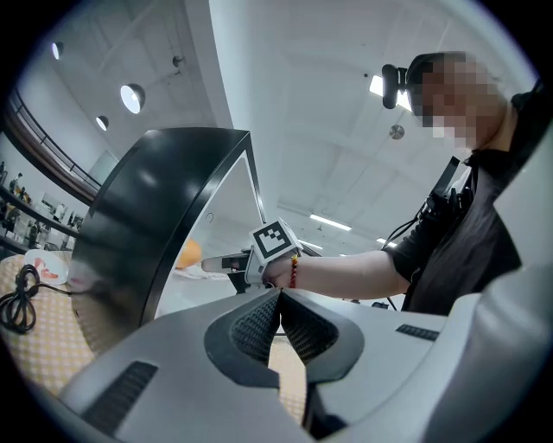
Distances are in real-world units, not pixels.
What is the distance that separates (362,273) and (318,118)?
9.302 ft

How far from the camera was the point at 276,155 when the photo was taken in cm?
275.5

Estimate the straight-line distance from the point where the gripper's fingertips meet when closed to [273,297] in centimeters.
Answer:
2.0

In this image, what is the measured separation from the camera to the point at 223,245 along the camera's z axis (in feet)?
1.70

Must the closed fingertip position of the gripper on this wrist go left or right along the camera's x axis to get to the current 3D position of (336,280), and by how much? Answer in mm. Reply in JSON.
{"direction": "right", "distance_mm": 96}

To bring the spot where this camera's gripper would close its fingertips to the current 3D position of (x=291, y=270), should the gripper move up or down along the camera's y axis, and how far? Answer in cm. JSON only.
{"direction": "down", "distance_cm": 2.8}

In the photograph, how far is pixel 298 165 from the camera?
3.21m

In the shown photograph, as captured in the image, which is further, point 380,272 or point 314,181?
point 314,181

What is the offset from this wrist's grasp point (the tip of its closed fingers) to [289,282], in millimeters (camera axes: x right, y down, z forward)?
(11, 54, 110)

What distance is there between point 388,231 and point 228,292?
5.58 meters

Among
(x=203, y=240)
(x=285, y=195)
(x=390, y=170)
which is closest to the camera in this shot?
(x=203, y=240)

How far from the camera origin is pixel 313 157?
287.5 cm

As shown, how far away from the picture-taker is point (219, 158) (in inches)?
6.56

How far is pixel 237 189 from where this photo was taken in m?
0.31

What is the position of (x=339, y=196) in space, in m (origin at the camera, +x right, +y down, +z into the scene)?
(1.804, -0.765, 3.643)

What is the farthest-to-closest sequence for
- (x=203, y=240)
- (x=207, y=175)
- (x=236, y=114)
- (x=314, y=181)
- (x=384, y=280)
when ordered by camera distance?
1. (x=314, y=181)
2. (x=236, y=114)
3. (x=203, y=240)
4. (x=384, y=280)
5. (x=207, y=175)

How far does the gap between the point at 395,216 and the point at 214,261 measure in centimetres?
494.7

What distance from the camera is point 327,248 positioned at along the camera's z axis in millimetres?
5957

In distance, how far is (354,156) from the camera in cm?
243.4

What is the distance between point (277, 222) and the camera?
229mm

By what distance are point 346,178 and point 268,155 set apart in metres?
2.04

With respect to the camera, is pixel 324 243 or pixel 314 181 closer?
pixel 314 181

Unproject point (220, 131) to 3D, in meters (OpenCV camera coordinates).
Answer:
(-0.102, -0.162, 0.193)

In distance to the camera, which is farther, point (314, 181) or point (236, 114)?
point (314, 181)

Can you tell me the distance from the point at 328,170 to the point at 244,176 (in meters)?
3.31

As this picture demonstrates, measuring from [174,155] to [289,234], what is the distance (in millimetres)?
240

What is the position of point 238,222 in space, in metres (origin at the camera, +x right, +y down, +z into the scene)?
(-0.170, 0.001, 0.535)
